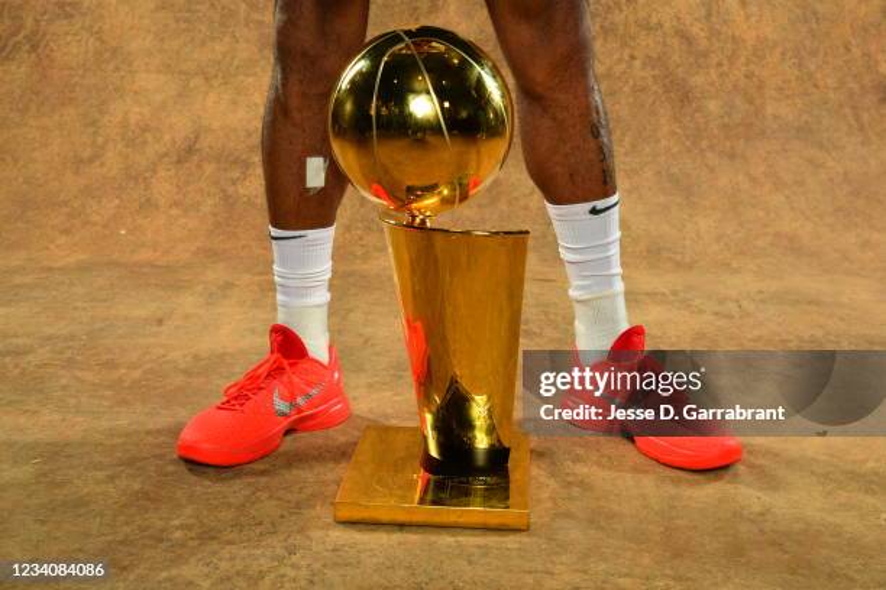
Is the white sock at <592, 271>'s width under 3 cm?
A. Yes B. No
B
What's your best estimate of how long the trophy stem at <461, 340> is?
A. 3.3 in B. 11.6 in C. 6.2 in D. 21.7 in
B
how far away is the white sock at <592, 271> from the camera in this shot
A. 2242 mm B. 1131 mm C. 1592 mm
A
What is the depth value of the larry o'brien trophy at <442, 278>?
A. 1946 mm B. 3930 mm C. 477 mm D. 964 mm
A
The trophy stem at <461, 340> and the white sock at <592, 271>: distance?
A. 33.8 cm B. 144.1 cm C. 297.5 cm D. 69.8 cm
A
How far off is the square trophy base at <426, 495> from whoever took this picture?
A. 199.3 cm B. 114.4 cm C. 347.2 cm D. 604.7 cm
A
